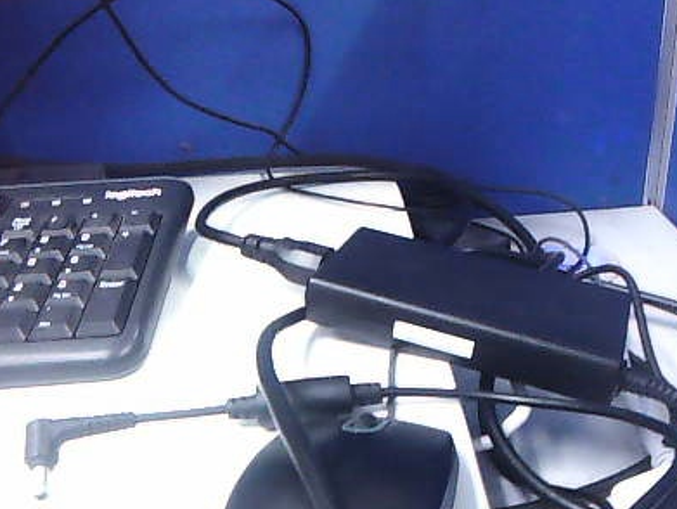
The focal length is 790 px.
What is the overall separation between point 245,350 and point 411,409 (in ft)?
0.27

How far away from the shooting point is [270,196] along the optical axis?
1.646ft

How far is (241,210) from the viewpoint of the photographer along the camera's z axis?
19.03 inches

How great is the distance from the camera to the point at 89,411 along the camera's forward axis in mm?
307

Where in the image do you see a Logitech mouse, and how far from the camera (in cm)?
(277, 504), 20.1 cm

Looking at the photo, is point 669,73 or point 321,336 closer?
point 321,336

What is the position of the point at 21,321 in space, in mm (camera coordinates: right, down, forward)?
(-131, 28, 335)

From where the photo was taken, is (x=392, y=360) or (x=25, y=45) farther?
(x=25, y=45)

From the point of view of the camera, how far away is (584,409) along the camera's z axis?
29.2 centimetres

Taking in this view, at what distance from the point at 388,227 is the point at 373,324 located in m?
0.13

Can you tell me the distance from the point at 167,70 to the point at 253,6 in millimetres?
73

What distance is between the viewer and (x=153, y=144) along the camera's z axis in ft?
1.86

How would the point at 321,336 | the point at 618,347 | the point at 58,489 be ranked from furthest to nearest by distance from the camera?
1. the point at 321,336
2. the point at 618,347
3. the point at 58,489

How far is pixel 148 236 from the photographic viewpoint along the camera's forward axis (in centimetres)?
38.9

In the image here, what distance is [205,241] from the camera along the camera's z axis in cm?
43.6

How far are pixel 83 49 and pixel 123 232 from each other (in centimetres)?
20.2

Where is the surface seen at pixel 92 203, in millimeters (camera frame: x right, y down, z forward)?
(-128, -26, 421)

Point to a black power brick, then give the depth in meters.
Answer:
(466, 310), 0.312 meters

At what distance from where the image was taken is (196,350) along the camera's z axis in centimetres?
33.8
